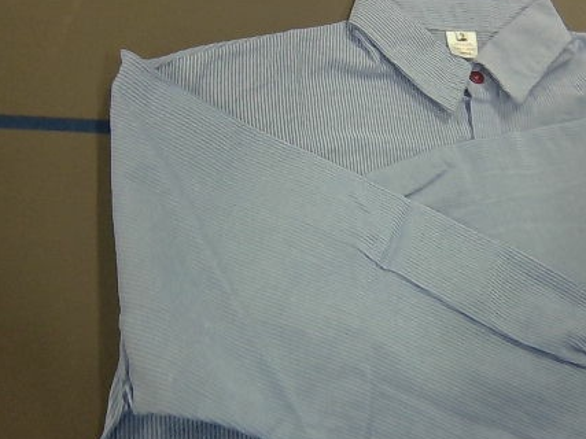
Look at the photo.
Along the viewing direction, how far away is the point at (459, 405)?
Around 15.9 in.

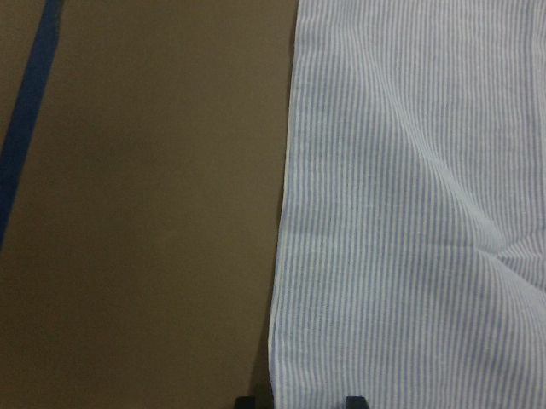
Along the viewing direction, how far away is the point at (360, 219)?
Around 7.0 in.

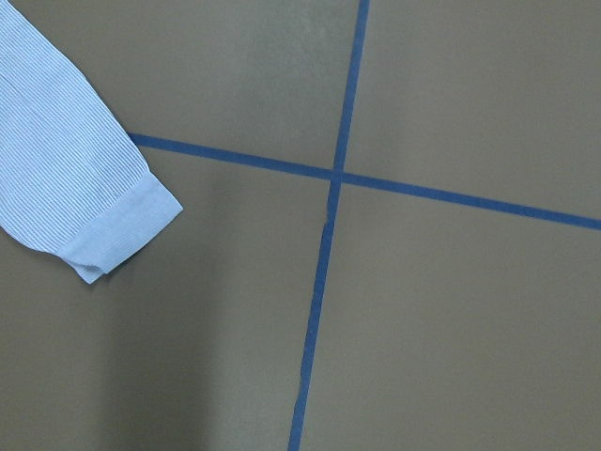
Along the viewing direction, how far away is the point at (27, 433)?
Around 14.1 in.

